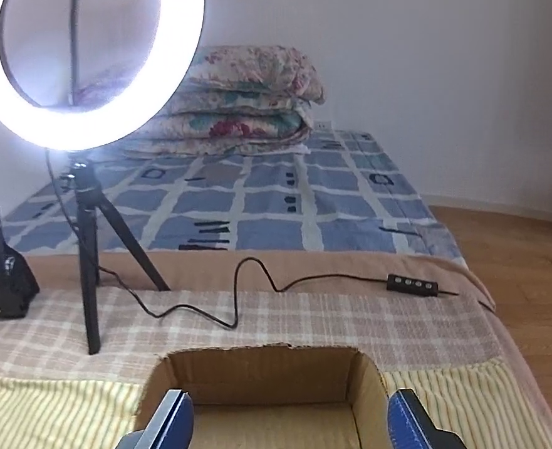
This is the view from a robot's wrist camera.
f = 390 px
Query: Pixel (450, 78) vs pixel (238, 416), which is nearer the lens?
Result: Pixel (238, 416) is closest.
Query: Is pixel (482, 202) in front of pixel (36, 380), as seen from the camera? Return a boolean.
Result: false
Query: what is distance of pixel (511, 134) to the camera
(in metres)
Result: 1.47 m from the camera.
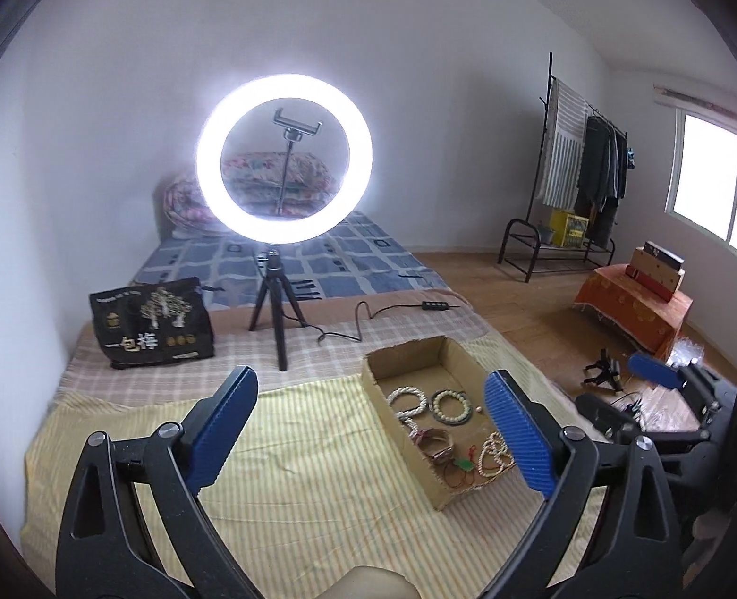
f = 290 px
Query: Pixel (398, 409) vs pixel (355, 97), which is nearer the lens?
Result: Pixel (398, 409) is closest.
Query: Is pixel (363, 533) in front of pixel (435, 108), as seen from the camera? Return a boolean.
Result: true
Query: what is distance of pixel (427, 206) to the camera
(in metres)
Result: 1.85 m from the camera.
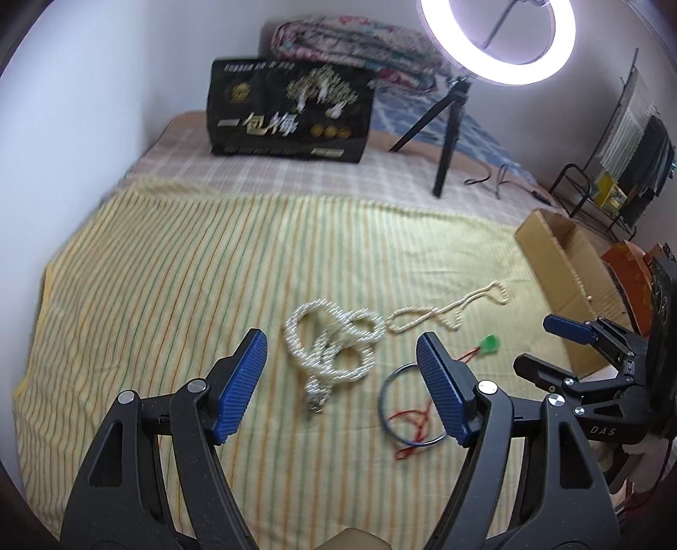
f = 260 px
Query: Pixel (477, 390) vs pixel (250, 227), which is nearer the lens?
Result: Pixel (477, 390) is closest.
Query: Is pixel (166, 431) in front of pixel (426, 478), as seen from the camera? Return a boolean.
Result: true
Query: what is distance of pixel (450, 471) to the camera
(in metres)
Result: 0.14 m from the camera.
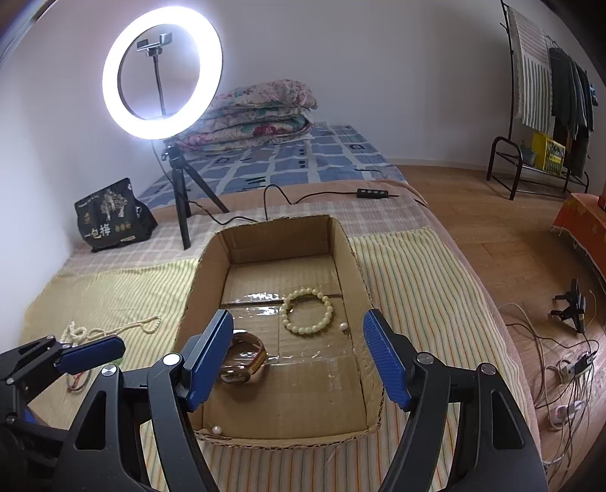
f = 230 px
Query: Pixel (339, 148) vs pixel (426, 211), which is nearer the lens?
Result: Pixel (426, 211) is closest.
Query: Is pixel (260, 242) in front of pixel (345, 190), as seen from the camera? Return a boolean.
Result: true
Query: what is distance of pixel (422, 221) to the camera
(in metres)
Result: 0.37 m from the camera.
